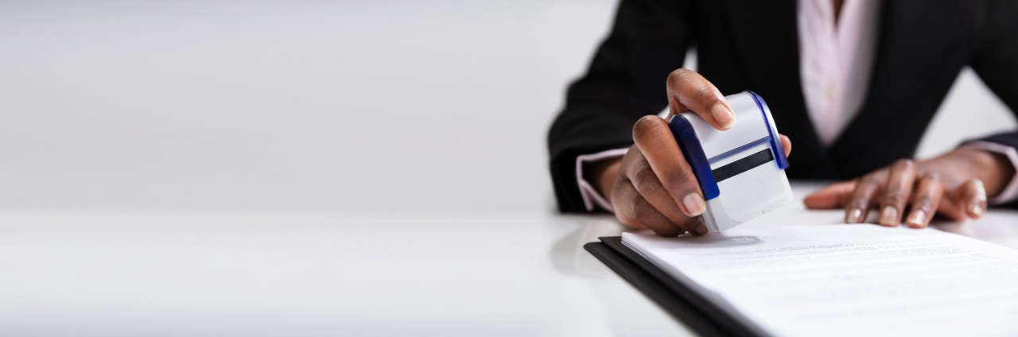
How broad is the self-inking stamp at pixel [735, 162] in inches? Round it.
Somewhere near 2 in.
